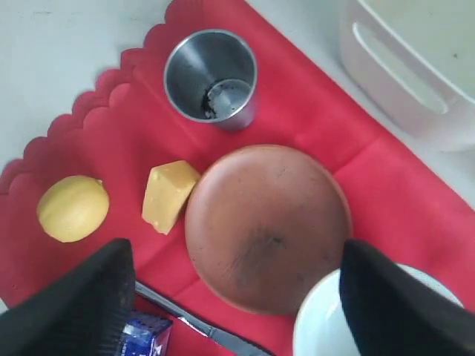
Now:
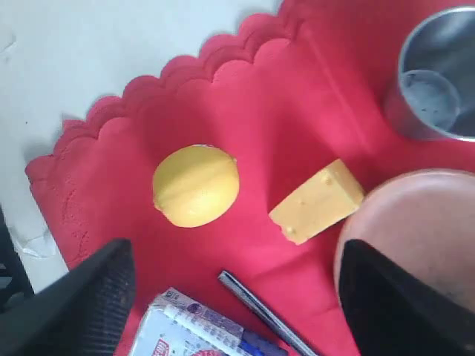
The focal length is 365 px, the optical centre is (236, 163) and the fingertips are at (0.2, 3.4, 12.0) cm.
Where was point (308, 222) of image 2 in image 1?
[163, 214]
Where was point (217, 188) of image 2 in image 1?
[82, 205]
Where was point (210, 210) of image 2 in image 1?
[85, 223]
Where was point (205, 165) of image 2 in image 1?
[67, 190]
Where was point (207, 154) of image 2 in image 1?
[71, 181]
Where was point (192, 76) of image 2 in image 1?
[68, 128]
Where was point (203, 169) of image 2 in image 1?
[66, 192]
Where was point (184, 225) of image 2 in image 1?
[68, 240]
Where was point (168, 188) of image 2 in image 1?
[43, 214]
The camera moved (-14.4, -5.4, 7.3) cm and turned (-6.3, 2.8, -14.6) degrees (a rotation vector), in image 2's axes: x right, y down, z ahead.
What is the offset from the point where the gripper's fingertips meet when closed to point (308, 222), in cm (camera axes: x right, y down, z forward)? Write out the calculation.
Same point in image 1: (163, 214)
Lens distortion: small
With the camera's turn undone = (163, 214) rotated by (6.3, -2.8, 14.6) degrees = (139, 152)
Disparity in x = 139 − 308 = -169 px
Pixels from centre = 139 − 236 = -97 px
Depth = (focal length × move right − pixels from centre × move ahead) ÷ disparity = (365 × (-14.4) − (-97) × 7.3) ÷ (-169) = (-5256 − (-708.1)) ÷ (-169) = -4547.9 ÷ (-169) = 26.9 cm
Right of the camera = (x − centre x) × depth ÷ focal length = (308 − 236) × 26.9 ÷ 365 = 5.3 cm
Down from the camera = (y − centre y) × depth ÷ focal length = (222 − 163) × 26.9 ÷ 365 = 4.3 cm
Offset = (right, down, depth) − fingertips = (5.3, 4.3, 26.9) − (0.2, 3.4, 12.0) = (5.1, 0.9, 14.9) cm
Between the fingers? no
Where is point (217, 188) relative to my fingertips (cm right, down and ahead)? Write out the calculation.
Same point in image 1: (82, 205)
Lens distortion: small
With the camera's turn undone = (82, 205) rotated by (6.3, -2.8, 14.6) degrees = (60, 122)
Disparity in x = 60 − 217 = -157 px
Pixels from centre = 60 − 236 = -176 px
Depth = (focal length × move right − pixels from centre × move ahead) ÷ disparity = (365 × (-14.4) − (-176) × 7.3) ÷ (-157) = (-5256 − (-1284.8)) ÷ (-157) = -3971.2 ÷ (-157) = 25.3 cm
Right of the camera = (x − centre x) × depth ÷ focal length = (217 − 236) × 25.3 ÷ 365 = -1.3 cm
Down from the camera = (y − centre y) × depth ÷ focal length = (188 − 163) × 25.3 ÷ 365 = 1.7 cm
Offset = (right, down, depth) − fingertips = (-1.3, 1.7, 25.3) − (0.2, 3.4, 12.0) = (-1.5, -1.7, 13.3) cm
Between the fingers? no
